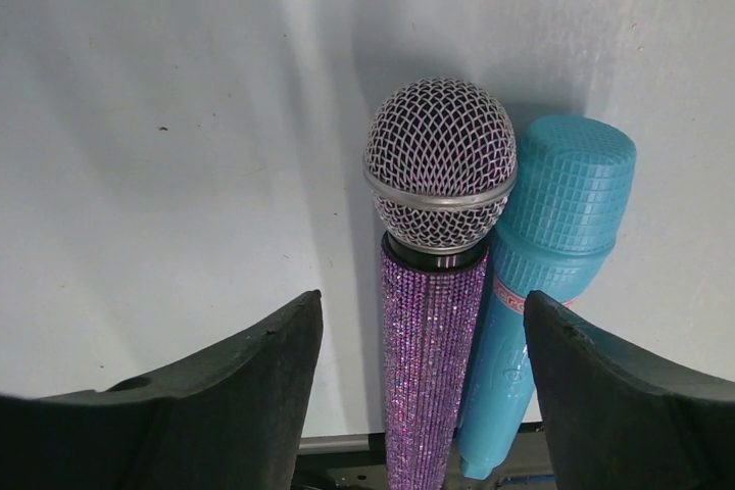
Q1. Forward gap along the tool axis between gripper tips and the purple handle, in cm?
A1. 0.5

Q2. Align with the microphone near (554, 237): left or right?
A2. right

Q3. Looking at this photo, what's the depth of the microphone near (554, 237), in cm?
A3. 14.7

